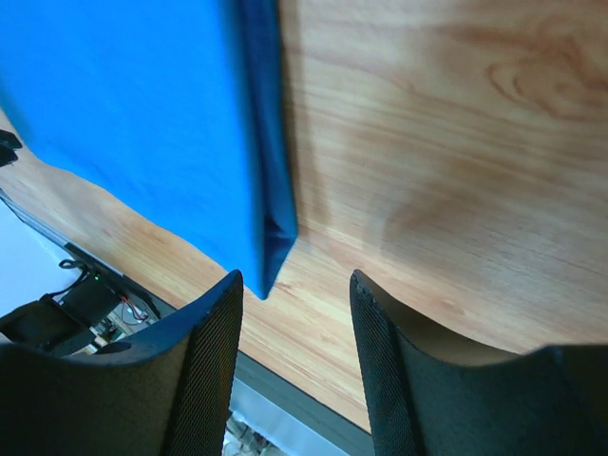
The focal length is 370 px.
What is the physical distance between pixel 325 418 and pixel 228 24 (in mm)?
408

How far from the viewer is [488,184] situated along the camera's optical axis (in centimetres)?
10.4

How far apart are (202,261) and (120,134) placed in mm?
132

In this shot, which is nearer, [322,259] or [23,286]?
[322,259]

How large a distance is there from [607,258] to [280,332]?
236mm

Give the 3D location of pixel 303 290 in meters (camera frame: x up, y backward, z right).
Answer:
(-0.038, -0.220, 0.002)

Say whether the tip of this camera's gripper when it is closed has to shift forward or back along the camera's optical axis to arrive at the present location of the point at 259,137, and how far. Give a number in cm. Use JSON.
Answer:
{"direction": "back", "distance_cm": 1.9}

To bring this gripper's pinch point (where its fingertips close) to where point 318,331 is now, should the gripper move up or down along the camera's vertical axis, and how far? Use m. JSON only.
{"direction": "down", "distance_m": 0.051}

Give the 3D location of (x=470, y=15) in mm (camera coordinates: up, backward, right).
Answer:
(46, -79, 37)

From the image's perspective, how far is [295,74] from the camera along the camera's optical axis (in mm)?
116

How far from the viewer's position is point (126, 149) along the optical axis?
183 millimetres

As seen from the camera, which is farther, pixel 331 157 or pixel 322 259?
pixel 322 259

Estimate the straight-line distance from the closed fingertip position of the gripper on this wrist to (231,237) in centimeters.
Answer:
4.1

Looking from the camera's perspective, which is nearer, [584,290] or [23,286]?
[584,290]

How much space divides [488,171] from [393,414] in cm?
6.8

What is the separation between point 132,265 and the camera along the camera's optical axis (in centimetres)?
44.0

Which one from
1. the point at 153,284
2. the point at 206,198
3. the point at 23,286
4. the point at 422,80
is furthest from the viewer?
the point at 23,286

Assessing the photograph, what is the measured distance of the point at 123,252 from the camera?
1.370ft

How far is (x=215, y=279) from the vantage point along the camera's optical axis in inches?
11.72

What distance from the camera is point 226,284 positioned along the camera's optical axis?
121 mm

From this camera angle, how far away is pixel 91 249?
51.9 cm

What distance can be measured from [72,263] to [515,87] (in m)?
0.647

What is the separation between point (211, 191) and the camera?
0.524 ft

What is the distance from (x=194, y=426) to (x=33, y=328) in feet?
1.665

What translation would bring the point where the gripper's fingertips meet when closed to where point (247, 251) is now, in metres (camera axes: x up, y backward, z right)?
(0.009, -0.016, -0.022)

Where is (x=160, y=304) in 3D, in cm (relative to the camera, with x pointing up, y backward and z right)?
(-10.5, -49.1, -18.7)

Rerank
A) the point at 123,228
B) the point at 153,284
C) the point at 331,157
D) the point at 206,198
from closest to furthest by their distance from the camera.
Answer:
1. the point at 331,157
2. the point at 206,198
3. the point at 123,228
4. the point at 153,284
